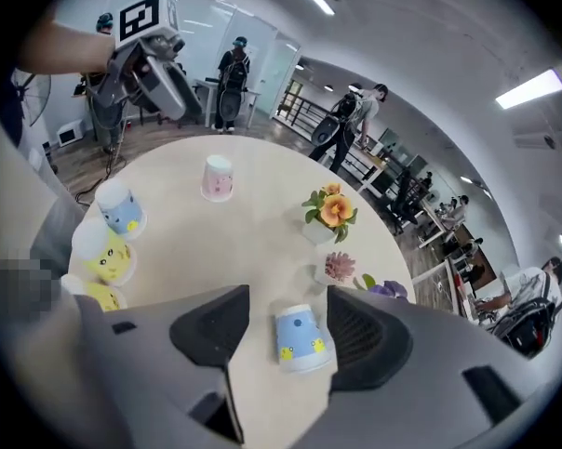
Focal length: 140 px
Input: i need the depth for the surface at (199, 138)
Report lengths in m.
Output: ~0.417 m
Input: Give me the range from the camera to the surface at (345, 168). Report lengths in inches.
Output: ~125.3 in
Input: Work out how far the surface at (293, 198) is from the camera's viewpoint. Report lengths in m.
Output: ~0.409 m
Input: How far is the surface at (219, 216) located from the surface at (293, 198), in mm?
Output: ~220 mm
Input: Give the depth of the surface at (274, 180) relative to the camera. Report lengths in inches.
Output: ~16.9 in
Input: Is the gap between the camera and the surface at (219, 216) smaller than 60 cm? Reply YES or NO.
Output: YES
